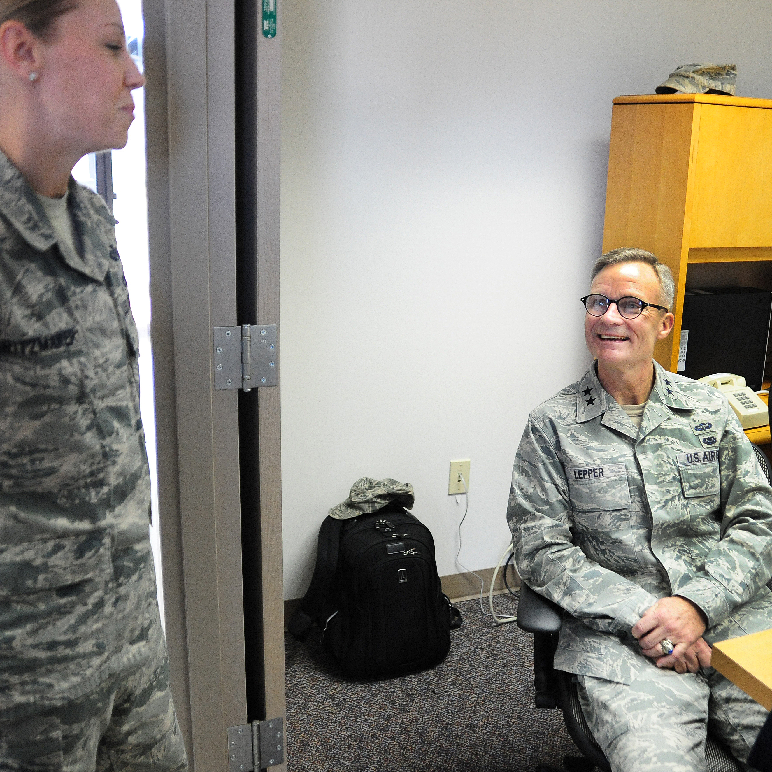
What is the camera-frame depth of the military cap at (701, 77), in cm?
243.1
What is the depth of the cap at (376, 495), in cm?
242.1
